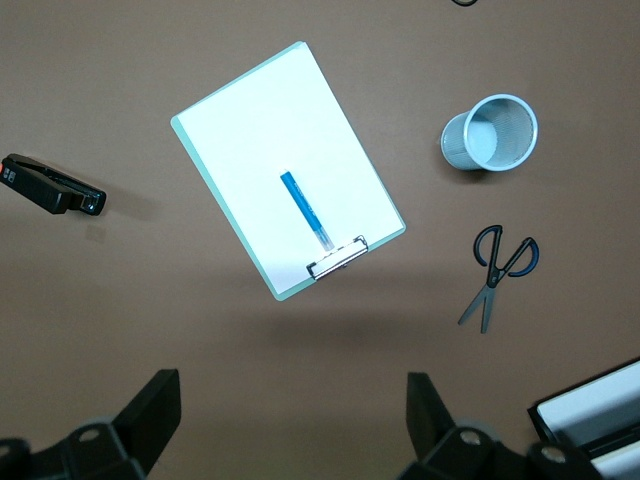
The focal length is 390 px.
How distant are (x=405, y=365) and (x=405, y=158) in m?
0.312

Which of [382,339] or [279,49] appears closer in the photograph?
[279,49]

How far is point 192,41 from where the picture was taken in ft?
1.784

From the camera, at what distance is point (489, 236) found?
1.868 feet

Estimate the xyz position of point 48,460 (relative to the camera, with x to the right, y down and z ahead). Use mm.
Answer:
(-73, 58, 102)

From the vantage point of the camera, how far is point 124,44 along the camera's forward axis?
54.4 cm

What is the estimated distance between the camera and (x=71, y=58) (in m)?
0.546

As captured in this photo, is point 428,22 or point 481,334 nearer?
point 428,22

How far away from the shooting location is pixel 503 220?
568 millimetres

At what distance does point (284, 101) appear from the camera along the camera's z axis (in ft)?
1.804

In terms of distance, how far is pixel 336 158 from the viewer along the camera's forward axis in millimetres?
558

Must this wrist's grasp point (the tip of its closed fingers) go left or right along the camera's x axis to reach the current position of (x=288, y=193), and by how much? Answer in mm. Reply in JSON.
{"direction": "left", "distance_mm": 38}

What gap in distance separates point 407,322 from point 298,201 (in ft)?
0.802

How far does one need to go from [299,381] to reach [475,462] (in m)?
0.533

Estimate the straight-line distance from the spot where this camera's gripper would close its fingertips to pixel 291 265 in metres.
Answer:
0.413

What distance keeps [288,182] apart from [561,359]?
49.5 centimetres

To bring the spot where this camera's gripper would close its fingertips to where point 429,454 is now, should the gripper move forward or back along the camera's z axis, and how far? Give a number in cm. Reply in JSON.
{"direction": "back", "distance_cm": 5.7}

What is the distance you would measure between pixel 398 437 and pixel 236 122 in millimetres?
540

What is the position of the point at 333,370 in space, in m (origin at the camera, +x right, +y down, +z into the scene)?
(0.017, 0.198, 0.595)

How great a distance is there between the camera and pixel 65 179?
1.831 feet

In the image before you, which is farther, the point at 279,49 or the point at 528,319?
the point at 528,319

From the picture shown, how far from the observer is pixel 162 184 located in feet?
1.856

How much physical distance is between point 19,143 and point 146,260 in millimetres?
248

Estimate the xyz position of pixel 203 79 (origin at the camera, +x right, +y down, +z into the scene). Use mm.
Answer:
(-170, -232, 549)

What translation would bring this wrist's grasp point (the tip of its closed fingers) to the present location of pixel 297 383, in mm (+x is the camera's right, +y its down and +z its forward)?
(-28, 160, 434)
